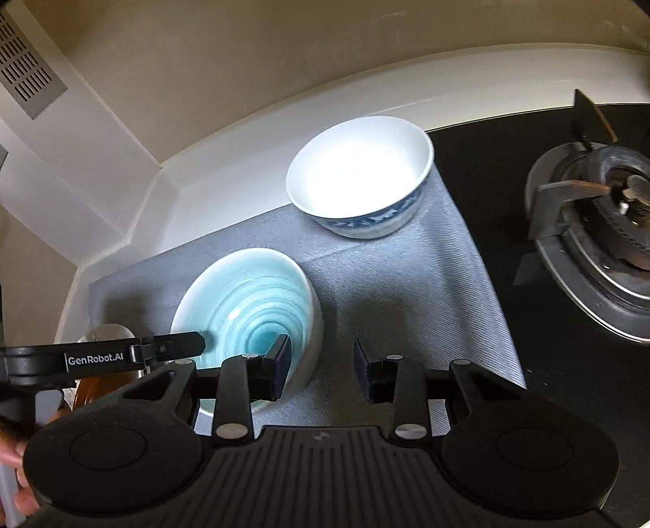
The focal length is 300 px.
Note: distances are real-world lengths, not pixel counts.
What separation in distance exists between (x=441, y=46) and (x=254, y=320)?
376 millimetres

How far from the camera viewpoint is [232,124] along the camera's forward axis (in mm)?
369

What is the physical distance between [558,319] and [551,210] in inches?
2.83

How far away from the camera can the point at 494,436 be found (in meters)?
0.051

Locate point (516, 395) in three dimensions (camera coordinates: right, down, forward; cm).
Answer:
(5.2, 3.2, 6.5)

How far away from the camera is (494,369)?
0.476ft

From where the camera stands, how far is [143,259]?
358mm

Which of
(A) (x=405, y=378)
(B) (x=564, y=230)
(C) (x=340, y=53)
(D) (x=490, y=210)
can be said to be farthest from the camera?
(C) (x=340, y=53)

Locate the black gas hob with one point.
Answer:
[601,228]

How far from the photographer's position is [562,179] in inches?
7.48

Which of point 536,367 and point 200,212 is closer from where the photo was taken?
point 536,367

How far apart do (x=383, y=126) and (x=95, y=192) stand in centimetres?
34.3

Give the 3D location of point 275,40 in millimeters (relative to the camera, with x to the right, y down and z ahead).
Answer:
(-56, -275, 274)

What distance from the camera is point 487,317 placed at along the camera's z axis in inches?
6.36

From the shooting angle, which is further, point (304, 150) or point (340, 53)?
point (340, 53)

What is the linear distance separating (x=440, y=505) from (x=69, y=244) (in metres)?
0.497

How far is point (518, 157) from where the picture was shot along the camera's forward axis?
0.751 ft

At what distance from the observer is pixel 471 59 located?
0.276 metres
